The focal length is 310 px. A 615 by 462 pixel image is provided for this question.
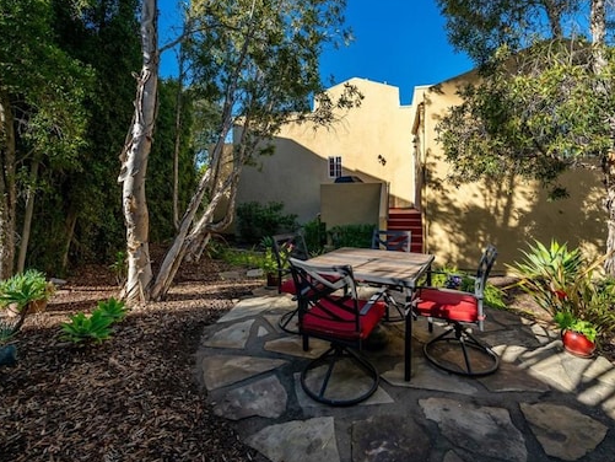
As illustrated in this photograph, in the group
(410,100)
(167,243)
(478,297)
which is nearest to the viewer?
(478,297)

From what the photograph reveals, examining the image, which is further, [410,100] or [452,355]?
[410,100]

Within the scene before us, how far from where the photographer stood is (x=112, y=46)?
5.38 m

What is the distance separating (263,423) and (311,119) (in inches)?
218

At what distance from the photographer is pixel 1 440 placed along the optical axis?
1924 mm

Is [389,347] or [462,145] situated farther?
[462,145]

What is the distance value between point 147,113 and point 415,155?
882cm

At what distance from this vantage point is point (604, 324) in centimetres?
305

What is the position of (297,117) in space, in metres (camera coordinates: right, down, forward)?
(-0.16, -2.34, 6.40)

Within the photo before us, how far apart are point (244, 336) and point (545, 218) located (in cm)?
635

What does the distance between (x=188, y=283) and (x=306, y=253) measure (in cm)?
230

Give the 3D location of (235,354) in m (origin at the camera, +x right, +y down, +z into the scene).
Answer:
(-0.63, 1.11, 2.98)

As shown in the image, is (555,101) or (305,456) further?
(555,101)

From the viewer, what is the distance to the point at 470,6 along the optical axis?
438cm

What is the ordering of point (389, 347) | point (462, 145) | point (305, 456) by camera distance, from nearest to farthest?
point (305, 456) → point (389, 347) → point (462, 145)

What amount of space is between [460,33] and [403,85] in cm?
760

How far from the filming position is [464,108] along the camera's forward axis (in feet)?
16.5

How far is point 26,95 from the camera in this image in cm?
370

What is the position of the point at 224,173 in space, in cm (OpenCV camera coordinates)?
(-283, -203, 1130)

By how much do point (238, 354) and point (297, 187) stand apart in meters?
9.95

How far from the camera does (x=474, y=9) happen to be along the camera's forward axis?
4387 mm

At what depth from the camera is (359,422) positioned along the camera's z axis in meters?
2.06

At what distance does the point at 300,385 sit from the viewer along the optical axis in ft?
8.15
